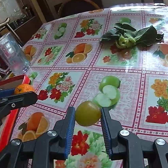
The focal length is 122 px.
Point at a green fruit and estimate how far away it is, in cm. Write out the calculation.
Location: (88, 113)
Endpoints: (78, 105), (96, 122)
Span in pixels = √((96 − 78)² + (122 − 105)²) = 25 px
True span ≈ 2.5 cm
Depth = focal length × true span ÷ span in pixels = 122 × 2.5 ÷ 25 = 12.2 cm
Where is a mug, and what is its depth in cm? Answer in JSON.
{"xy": [12, 55], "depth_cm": 35.0}
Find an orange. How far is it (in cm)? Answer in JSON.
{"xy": [24, 88], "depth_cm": 15.9}
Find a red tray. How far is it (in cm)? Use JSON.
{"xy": [9, 125], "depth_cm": 21.5}
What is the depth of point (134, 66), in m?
0.247
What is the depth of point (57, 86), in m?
0.281
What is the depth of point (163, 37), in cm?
26.4
